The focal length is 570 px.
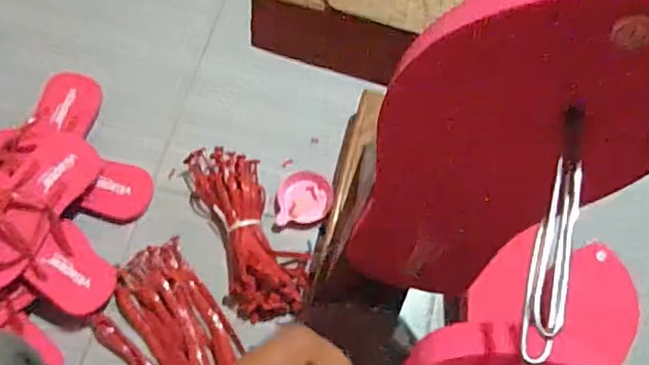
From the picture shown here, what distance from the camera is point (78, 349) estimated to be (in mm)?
676

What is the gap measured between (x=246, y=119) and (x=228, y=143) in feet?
0.142

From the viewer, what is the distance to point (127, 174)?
739mm

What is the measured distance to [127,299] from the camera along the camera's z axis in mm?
694

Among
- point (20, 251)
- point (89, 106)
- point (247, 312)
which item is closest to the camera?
point (20, 251)

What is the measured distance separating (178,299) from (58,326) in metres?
0.139

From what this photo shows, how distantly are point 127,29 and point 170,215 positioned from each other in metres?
0.304

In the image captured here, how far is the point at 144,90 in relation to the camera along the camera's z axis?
80.0 cm

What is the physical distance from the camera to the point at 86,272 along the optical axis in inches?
26.52

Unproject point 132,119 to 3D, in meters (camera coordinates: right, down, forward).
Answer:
(-0.269, -0.088, 0.796)

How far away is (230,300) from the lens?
712 millimetres

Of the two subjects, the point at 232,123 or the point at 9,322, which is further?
the point at 232,123

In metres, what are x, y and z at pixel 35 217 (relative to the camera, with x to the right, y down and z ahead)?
(-0.326, 0.039, 0.643)

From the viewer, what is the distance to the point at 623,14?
150mm

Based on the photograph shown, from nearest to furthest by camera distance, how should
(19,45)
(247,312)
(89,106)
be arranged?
(247,312) → (89,106) → (19,45)

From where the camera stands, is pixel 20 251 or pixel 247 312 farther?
pixel 247 312

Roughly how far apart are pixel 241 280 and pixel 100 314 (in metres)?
0.172

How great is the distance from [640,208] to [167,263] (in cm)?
68.8

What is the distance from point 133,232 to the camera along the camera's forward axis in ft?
2.964

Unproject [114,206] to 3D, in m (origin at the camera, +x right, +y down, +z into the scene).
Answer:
(-0.265, 0.030, 0.720)

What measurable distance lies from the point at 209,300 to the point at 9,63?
19.18 inches

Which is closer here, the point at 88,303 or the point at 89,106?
the point at 88,303

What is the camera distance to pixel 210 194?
73.1 cm
